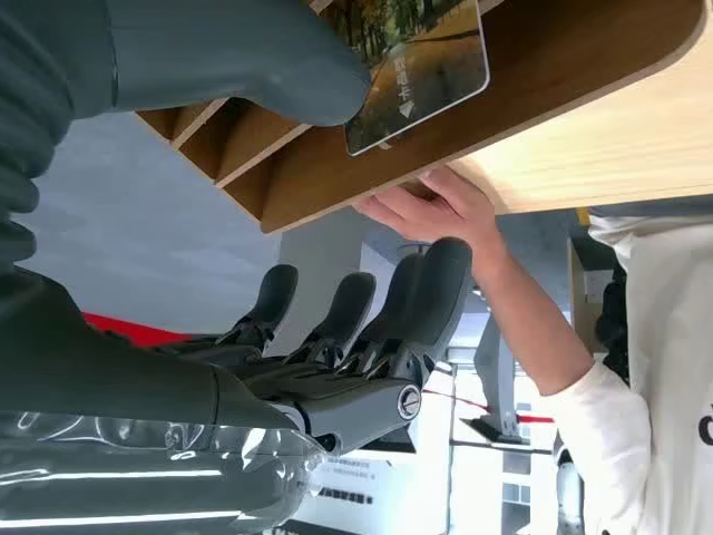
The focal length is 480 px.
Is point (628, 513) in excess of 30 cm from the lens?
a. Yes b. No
a
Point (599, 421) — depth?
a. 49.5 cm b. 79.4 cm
a
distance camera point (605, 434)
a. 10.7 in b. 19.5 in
b
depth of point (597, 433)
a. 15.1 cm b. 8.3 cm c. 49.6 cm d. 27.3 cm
c
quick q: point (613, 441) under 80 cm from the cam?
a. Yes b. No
a
